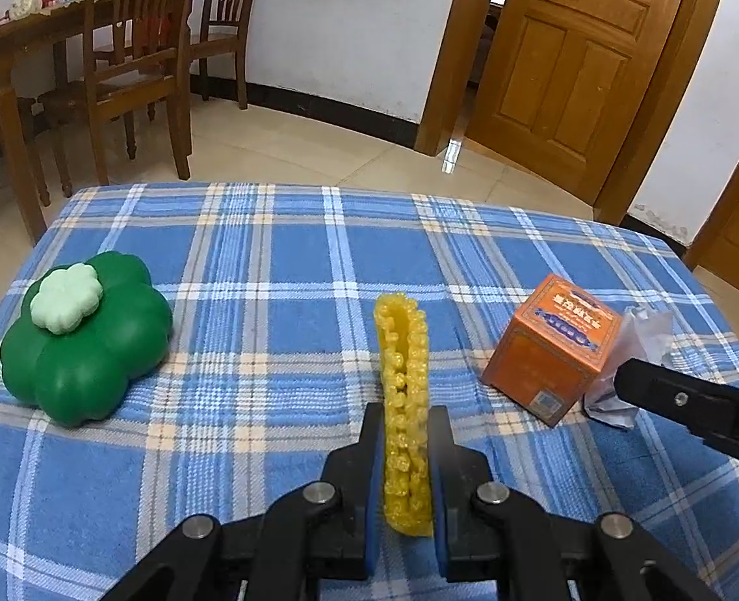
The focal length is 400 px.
At what distance from the camera does the tissue at x=638, y=352 appear? No need to be exact. Spell it out. One hundred fifty millimetres
Please determine how far apart the blue plaid tablecloth at x=261, y=287 and the tissue at x=638, y=352 are. No need to be exact. Spell it out. One hundred ninety-one millimetres
Tell me how far it is between the yellow bubble-wrap sheet at x=405, y=404 and the box at x=554, y=348. No need to be exact. Spell it out. Seventy-five millimetres
Tell which is farther away: the tiled floor at x=313, y=157 or the box at x=554, y=348. The tiled floor
What's the extra depth of the point at x=462, y=264 beyond the yellow bubble-wrap sheet at x=405, y=404? No need to be exact. Spell it out. One hundred thirty-nine millimetres
How far is it from the point at x=462, y=264 over to the point at x=540, y=374? No need to be exact. Spell it out. One hundred seven millimetres
The blue plaid tablecloth at x=261, y=287 and the green flower-shaped container at x=86, y=335: which of them is farther from the lens? The blue plaid tablecloth
